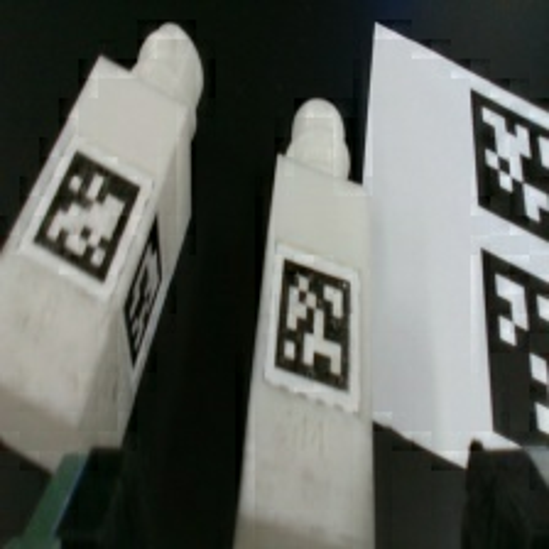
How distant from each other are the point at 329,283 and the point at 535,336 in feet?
0.32

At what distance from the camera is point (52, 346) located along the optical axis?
88mm

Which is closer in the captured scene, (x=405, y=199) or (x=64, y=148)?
(x=64, y=148)

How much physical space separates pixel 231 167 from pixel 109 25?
0.07 meters

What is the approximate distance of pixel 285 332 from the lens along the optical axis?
101 millimetres

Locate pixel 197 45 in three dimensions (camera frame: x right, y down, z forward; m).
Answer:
(-0.037, -0.058, 0.177)

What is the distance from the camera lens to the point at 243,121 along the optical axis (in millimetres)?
166

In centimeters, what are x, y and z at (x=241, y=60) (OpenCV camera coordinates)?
(-1.7, -5.5, 17.9)

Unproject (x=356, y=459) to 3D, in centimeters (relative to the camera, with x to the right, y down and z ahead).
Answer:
(1.9, 2.5, 9.2)

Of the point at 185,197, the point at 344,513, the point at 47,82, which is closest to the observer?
the point at 344,513

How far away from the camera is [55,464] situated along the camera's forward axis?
0.10m

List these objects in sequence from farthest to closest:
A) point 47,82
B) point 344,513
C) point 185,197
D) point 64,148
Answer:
point 47,82 → point 185,197 → point 64,148 → point 344,513

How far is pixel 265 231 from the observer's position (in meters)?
0.15

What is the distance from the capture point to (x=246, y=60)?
179 mm

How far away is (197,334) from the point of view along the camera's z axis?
0.423 ft

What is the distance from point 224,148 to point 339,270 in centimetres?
6.8

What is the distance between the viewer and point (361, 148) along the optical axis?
173mm

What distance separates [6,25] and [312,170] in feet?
0.45

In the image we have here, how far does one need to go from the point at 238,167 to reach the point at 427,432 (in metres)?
0.09

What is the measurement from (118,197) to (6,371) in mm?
36

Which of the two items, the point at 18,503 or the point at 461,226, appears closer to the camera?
the point at 18,503

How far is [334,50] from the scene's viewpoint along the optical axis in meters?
0.19

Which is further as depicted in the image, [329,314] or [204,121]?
[204,121]
